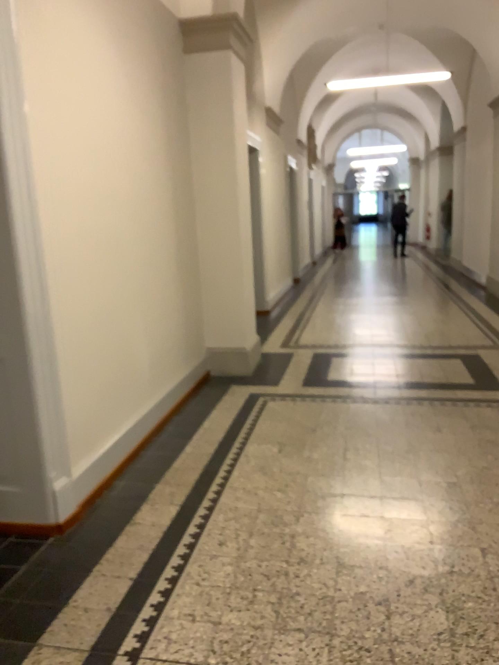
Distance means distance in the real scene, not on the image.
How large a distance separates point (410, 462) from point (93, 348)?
1895mm

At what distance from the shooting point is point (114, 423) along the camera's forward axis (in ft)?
10.9

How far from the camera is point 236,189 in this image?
4.91 meters

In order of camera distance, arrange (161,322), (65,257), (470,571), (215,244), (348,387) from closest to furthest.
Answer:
1. (470,571)
2. (65,257)
3. (161,322)
4. (348,387)
5. (215,244)

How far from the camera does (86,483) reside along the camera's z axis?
9.60 feet

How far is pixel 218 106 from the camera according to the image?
471cm

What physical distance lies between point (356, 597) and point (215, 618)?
1.75 feet

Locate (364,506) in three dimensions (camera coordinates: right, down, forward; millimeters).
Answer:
(556, 864, 2750)

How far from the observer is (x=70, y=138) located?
286 centimetres

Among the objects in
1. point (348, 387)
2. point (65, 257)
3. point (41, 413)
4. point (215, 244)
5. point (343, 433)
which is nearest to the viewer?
point (41, 413)

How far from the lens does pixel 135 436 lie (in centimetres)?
353

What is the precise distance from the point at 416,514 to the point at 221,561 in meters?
0.96

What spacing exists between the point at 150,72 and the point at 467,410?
3.31 m

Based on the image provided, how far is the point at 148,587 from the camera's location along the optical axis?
7.29 ft

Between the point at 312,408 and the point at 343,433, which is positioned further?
the point at 312,408

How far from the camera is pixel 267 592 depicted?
7.12ft

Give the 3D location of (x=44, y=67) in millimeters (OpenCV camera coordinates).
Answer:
(-965, -1230, 2619)

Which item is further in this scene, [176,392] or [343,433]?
[176,392]

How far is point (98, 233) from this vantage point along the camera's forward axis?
3148 millimetres

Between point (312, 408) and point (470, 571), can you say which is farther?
point (312, 408)

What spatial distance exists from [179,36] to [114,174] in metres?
2.02

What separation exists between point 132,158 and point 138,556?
2439mm

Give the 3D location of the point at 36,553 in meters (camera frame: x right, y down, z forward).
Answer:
(-0.94, 0.98, 2.46)
